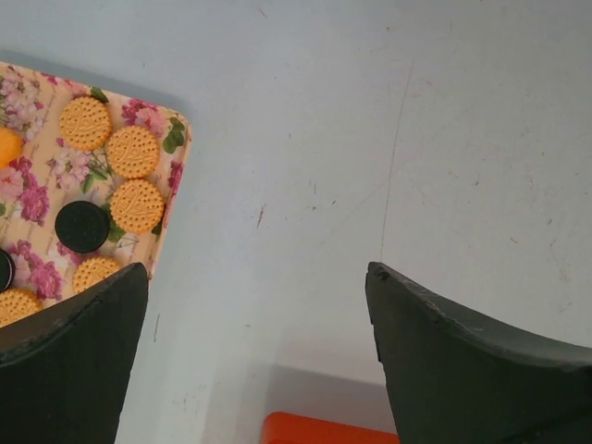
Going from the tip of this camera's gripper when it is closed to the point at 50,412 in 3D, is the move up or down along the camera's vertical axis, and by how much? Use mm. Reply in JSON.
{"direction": "down", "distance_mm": 20}

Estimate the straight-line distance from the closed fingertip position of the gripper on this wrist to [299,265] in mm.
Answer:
218

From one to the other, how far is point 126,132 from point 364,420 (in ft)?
1.106

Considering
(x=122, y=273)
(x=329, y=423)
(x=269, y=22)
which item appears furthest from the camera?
(x=269, y=22)

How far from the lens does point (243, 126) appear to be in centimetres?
36.5

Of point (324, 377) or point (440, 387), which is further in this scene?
point (324, 377)

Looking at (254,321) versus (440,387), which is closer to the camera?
(440,387)

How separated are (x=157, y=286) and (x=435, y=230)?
0.259 meters

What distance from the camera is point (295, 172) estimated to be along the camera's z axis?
1.204ft

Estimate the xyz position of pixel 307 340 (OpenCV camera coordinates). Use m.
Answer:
(0.010, 0.108, 0.363)

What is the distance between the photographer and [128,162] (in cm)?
34.3

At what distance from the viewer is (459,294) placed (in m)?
0.373

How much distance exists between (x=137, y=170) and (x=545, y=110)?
1.235 ft

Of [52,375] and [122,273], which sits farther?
[122,273]

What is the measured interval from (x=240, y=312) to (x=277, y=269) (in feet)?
0.169

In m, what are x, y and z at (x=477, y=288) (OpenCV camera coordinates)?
(0.163, 0.060, 0.375)

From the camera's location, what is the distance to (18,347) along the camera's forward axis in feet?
0.224

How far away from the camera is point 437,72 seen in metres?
0.379

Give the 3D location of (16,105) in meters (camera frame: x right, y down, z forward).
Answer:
(-0.263, -0.109, 0.348)

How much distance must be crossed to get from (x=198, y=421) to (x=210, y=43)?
350 millimetres

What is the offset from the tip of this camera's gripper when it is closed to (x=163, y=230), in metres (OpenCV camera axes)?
(-0.102, -0.011, 0.193)

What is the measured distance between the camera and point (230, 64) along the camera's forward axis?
367 mm

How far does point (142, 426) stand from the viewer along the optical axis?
349mm

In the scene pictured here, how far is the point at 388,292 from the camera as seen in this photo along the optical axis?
127 millimetres

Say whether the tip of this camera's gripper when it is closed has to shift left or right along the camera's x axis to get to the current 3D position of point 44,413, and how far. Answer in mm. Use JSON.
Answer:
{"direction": "left", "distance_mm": 35}

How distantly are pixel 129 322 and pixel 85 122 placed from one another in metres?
0.285

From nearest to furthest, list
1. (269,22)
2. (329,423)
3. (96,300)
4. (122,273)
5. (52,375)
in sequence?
(52,375) < (96,300) < (122,273) < (329,423) < (269,22)
